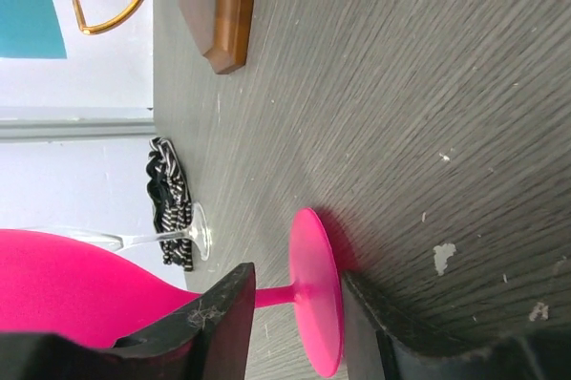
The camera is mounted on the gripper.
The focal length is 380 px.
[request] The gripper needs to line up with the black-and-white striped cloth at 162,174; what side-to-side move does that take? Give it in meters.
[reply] 0.204m left or so.
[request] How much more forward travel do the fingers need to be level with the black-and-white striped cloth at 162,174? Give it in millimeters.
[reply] The black-and-white striped cloth at 162,174 is 318mm ahead.
